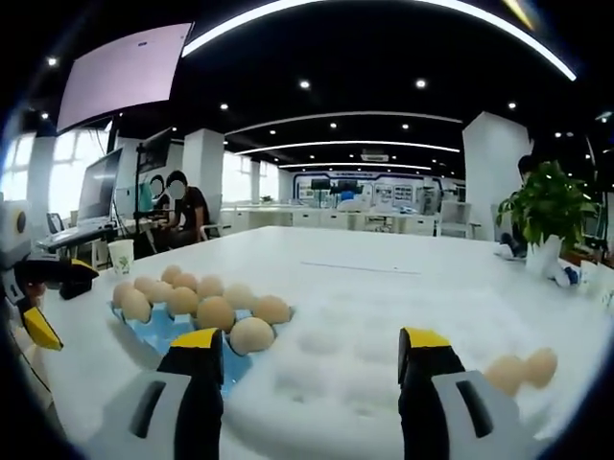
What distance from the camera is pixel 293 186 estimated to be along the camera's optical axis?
569.3 centimetres

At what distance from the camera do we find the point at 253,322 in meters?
0.165

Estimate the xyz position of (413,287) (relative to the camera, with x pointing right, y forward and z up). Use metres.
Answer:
(0.197, 0.345, -0.096)

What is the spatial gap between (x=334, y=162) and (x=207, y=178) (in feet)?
11.108

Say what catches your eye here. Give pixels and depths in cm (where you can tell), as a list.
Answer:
- blue egg tray (158, 331): 15.8 cm
- eggs (519, 370)
- white tray (365, 374): 12.5 cm

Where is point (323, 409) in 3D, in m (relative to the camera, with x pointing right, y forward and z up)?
(0.008, 0.093, -0.108)

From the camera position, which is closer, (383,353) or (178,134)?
(383,353)

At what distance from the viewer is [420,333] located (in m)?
0.089

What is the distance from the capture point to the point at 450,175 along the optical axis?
4.695 m

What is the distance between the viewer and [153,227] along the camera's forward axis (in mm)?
1658

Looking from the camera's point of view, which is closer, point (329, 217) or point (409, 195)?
point (329, 217)

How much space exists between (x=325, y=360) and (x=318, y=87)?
146.12 inches

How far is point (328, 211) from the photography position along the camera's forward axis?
2776 mm

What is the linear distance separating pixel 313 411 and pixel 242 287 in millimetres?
164

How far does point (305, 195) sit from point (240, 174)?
6.565ft

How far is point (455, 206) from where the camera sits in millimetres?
2350

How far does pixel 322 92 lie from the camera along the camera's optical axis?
288.9cm

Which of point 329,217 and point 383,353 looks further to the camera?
point 329,217
